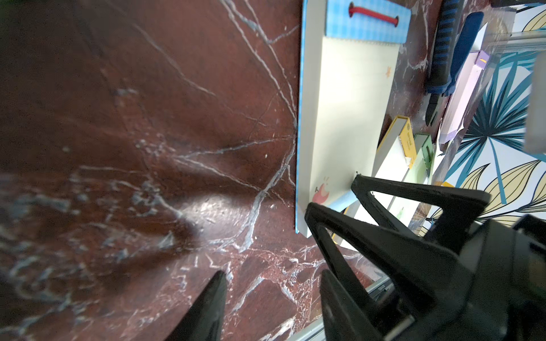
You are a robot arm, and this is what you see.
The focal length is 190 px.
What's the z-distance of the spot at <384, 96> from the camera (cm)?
15.0
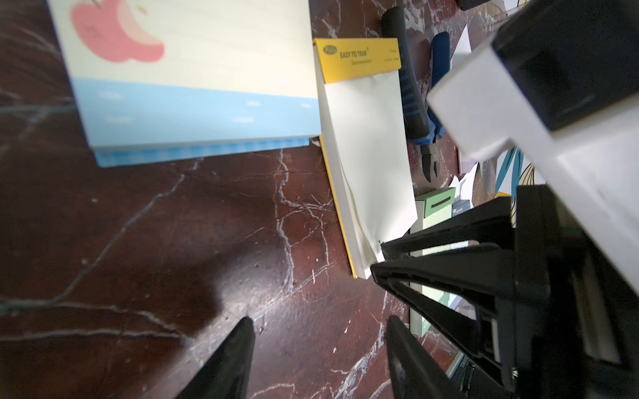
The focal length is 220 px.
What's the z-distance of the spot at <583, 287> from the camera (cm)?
8.1
